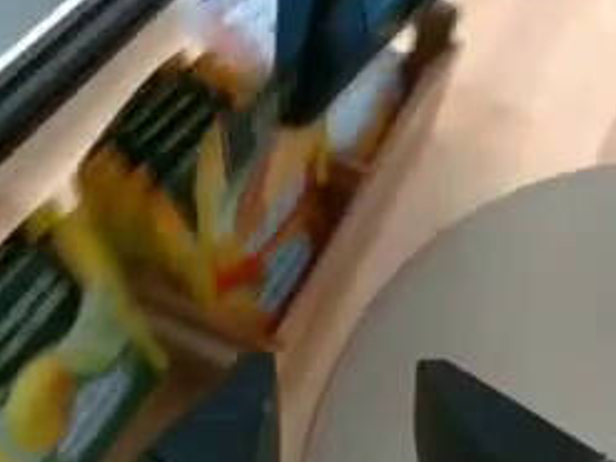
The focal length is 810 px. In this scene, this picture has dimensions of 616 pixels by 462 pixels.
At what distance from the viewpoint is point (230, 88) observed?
0.267m

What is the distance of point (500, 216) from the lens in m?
0.341

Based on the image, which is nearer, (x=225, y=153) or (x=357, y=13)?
(x=357, y=13)

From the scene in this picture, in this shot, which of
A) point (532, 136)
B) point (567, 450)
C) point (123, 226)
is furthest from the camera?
point (532, 136)

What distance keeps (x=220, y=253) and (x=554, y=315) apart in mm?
141

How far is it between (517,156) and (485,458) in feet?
0.983

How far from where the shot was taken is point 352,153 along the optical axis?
0.295 metres

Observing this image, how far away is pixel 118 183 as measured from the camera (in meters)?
0.238

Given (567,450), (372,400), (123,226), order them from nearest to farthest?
(567,450), (123,226), (372,400)

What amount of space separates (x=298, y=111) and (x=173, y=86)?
0.177ft

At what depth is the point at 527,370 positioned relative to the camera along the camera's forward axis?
0.299m

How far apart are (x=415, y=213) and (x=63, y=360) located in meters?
0.164

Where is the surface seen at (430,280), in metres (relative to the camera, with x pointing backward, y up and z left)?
(-0.318, -0.020, -0.048)

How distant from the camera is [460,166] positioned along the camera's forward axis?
0.356 metres

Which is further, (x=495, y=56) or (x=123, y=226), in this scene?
(x=495, y=56)

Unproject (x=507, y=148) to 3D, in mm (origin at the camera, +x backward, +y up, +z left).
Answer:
(-367, 37, -89)

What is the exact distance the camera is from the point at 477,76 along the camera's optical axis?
392 millimetres

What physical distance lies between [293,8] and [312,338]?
12.8 centimetres

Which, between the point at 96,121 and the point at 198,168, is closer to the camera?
the point at 198,168

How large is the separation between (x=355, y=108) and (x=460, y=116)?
87mm

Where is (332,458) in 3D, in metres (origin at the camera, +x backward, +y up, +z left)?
(-0.271, -0.077, -0.008)

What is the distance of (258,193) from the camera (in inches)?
10.20

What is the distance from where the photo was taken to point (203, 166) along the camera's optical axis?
249 mm
